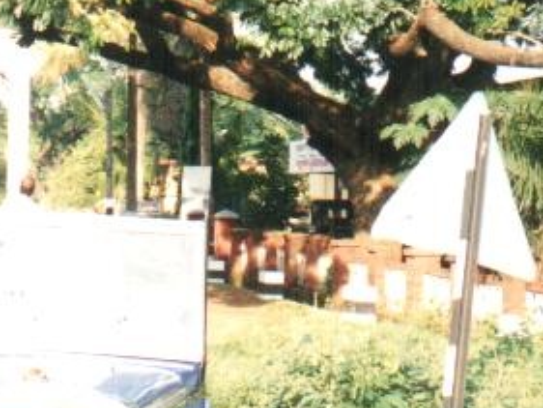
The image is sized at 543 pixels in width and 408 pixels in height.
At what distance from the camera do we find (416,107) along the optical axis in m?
15.0

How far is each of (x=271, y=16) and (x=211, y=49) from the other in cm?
239

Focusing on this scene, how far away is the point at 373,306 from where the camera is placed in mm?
11879

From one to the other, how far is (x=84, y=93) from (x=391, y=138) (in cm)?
2772

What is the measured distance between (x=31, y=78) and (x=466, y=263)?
2646 centimetres

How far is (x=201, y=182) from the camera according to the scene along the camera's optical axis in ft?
58.0

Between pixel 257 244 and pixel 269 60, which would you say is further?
pixel 257 244

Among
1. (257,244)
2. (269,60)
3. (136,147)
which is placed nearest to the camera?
(269,60)

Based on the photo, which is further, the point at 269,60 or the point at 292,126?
the point at 292,126

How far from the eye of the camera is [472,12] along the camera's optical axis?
540 inches

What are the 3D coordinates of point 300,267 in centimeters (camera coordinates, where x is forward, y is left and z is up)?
(1914, -43, -97)

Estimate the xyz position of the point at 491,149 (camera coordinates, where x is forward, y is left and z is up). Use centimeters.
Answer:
(615, -103, 25)

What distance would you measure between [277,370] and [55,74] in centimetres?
2074

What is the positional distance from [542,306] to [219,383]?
12.1 feet

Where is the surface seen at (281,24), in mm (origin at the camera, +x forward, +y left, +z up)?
(13410, -83, 1866)

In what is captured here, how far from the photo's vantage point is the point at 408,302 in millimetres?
14106

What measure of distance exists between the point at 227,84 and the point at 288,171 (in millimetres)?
9524

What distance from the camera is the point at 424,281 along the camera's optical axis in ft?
46.1

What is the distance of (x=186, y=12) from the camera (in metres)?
15.1

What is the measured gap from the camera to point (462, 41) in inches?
548

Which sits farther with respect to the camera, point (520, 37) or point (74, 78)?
point (74, 78)

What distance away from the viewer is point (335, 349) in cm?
789

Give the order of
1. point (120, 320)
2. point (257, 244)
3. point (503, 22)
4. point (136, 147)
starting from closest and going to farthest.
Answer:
point (120, 320), point (503, 22), point (257, 244), point (136, 147)
